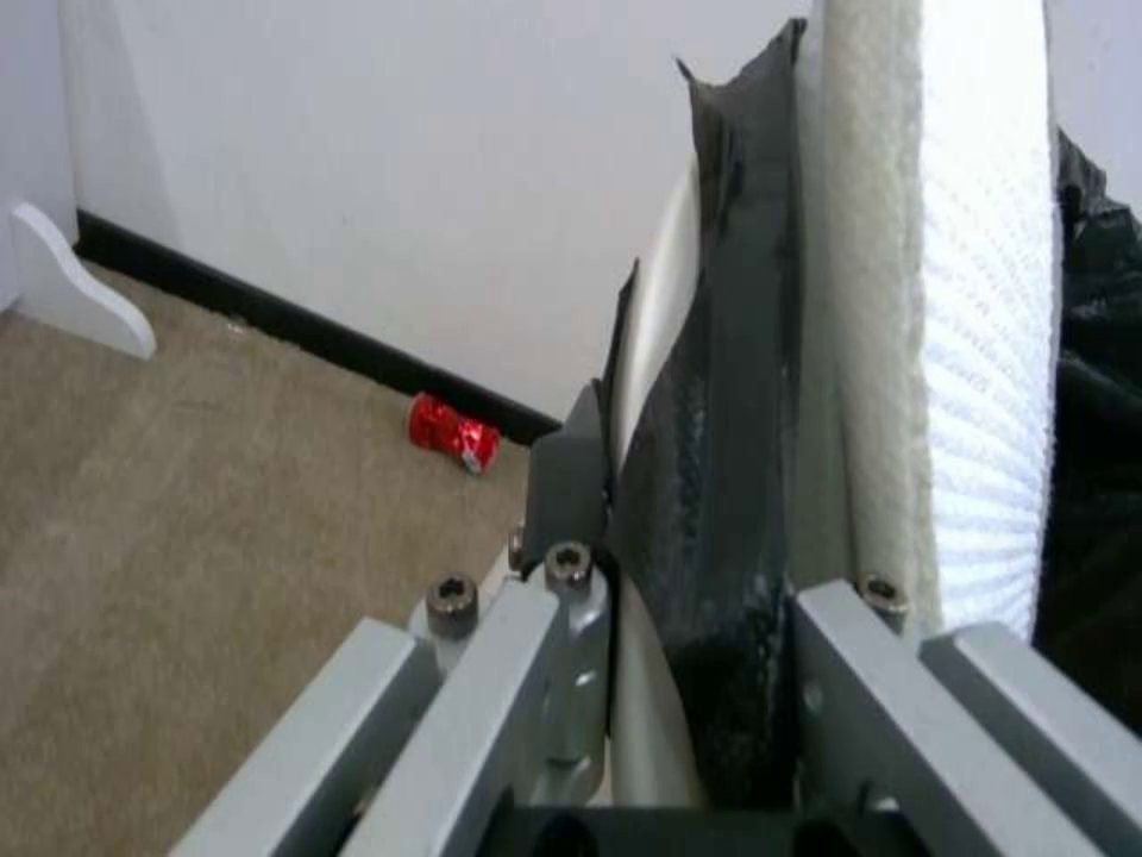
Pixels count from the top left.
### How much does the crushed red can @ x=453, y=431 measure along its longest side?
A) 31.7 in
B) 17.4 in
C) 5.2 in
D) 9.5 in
C) 5.2 in

